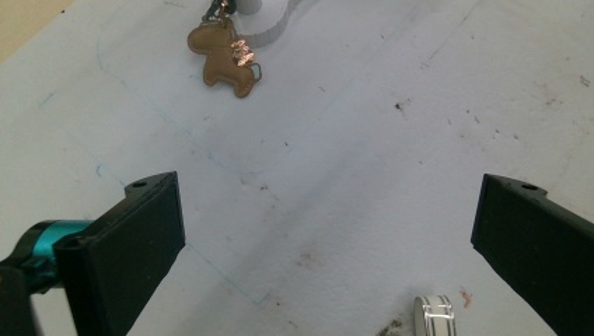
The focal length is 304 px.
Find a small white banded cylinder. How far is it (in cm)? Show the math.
Location: (432, 317)
Opposite edges: (414, 315), (454, 315)
Apparent size = 454 − 414 = 40 px
Real size ≈ 2.3 cm
Distance = focal length × real size / apparent size = 304 × 2.3 / 40 = 17.5 cm
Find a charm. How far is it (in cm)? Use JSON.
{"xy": [226, 59], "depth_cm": 21.3}
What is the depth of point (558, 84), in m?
0.228
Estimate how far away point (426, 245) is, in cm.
20.2
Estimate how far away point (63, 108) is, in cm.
21.8
